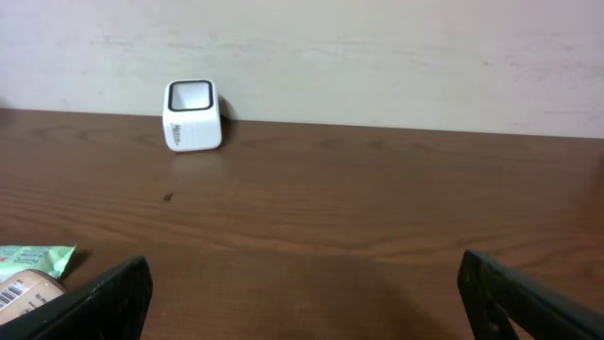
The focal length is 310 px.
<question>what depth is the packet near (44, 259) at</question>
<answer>roughly 27.4 centimeters</answer>
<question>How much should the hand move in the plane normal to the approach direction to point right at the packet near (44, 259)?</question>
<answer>left by 23.1 centimeters / down by 11.7 centimeters</answer>
